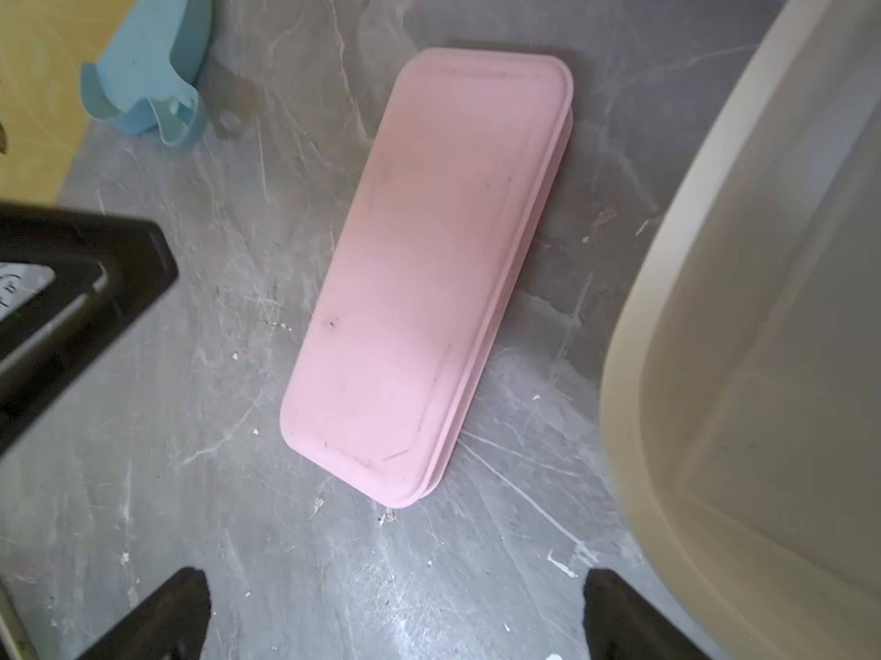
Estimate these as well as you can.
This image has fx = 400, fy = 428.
What is the distance that the fingertips are from the pink case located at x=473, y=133? Reply in plain English. The gap from the gripper tips to the pink case is around 18.5 cm.
